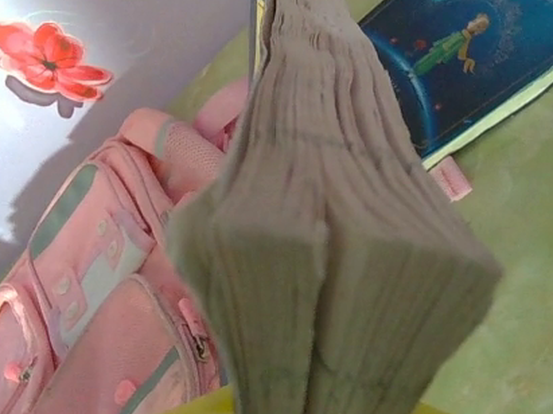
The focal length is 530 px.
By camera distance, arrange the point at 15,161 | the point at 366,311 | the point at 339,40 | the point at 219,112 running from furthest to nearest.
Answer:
the point at 15,161
the point at 219,112
the point at 339,40
the point at 366,311

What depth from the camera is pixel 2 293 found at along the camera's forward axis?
1.624ft

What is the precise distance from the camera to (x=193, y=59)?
1.780 ft

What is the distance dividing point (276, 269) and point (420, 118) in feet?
0.953

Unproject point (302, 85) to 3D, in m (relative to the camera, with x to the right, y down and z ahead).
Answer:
(0.004, -0.017, 0.075)

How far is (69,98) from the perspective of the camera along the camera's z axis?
0.534 meters

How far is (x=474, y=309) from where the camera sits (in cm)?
5.4

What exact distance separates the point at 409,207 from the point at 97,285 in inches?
14.59

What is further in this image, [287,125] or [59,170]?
[59,170]

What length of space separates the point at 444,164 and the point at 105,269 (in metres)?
0.254

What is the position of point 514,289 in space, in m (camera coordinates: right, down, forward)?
(0.122, 0.042, 0.266)

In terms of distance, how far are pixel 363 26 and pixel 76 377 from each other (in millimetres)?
321

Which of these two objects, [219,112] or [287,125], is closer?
[287,125]

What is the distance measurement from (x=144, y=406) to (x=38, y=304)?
220 mm

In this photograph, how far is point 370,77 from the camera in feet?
0.260

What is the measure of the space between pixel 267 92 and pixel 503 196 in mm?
249

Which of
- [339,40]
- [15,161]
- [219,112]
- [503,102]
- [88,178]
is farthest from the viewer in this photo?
[15,161]

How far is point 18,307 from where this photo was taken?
0.474 meters

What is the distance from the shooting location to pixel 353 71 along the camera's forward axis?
8.0cm

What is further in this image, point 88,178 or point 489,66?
point 88,178

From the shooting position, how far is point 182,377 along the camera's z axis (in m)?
0.281

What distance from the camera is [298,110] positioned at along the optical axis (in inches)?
2.75

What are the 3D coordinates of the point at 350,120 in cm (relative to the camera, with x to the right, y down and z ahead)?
(1.0, -1.2, 7.1)
